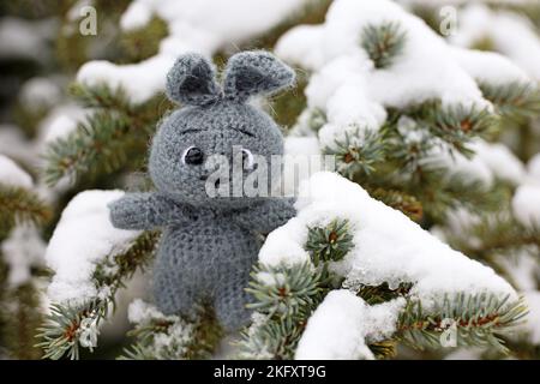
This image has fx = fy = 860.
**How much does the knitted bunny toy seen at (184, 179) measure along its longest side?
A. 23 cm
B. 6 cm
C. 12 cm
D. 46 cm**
C

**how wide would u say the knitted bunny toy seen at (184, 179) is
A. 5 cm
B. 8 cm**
B

